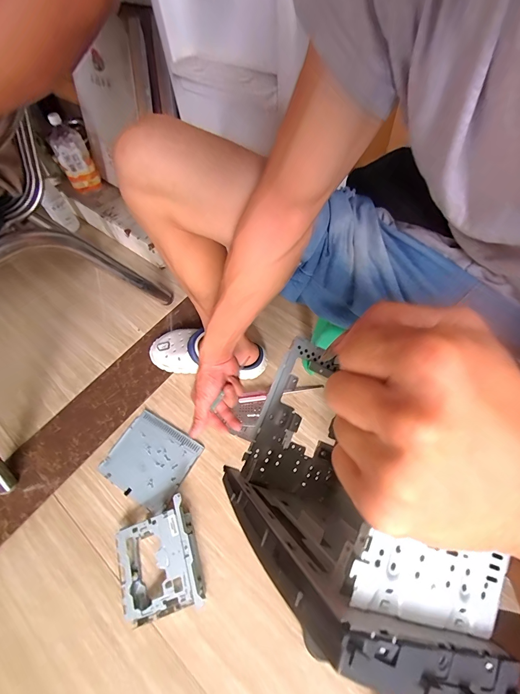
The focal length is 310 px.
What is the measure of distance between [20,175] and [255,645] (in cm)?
82.8

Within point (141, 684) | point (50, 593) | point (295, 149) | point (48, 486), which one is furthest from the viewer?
point (48, 486)

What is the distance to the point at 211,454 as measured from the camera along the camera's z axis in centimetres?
65.6

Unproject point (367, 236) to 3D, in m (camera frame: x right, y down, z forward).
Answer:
(0.138, -0.141, 0.397)

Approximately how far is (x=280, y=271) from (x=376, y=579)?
31.5 centimetres

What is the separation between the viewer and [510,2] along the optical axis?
144 millimetres

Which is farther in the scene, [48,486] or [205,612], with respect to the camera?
[48,486]

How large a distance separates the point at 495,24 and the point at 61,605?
0.847m

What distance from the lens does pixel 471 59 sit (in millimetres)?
171

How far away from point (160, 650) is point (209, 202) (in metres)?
0.669

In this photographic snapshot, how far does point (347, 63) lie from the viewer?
0.685 feet

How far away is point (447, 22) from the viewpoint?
16.6 cm

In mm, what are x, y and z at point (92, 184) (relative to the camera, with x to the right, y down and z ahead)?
(-507, -492, 938)

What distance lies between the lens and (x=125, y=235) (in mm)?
891

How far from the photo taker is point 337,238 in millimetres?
410

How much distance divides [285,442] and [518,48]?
313 millimetres

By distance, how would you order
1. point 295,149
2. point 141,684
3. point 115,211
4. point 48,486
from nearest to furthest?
1. point 295,149
2. point 141,684
3. point 48,486
4. point 115,211

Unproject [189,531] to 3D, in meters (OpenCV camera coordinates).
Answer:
(-0.130, 0.341, 0.574)

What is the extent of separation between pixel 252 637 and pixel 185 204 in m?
0.660

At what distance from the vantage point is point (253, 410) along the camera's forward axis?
0.679 meters

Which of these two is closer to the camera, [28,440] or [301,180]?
[301,180]

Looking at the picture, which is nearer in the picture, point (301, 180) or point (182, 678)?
point (301, 180)

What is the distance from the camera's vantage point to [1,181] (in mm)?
451
